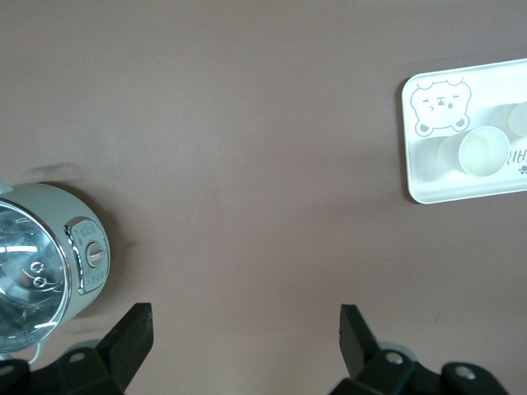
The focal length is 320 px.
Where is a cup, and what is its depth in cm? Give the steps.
Position in the image: (483, 153)
Edge pixels: (468, 131), (481, 176)
Apparent span = sqrt((481 - 468)^2 + (176 - 131)^2) = 47 px
Real span ≈ 7.2 cm
Depth = focal length * real span / apparent span = 320 * 7.2 / 47 = 49.0 cm
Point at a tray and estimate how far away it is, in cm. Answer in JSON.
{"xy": [428, 185], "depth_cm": 56.1}
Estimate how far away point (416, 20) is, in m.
0.525
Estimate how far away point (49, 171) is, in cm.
56.8
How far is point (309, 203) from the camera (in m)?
0.572
